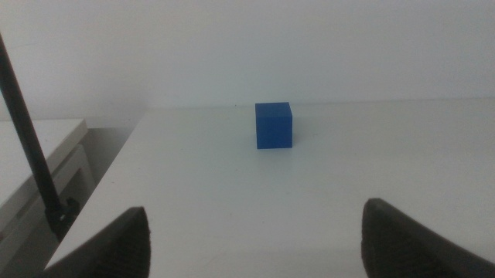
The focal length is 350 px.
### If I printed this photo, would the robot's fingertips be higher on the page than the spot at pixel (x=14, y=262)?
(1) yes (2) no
1

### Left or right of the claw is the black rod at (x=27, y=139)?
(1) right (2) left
2

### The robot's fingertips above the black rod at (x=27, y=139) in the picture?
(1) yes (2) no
2

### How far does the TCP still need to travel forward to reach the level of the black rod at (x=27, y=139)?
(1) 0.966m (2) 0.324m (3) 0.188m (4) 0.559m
2

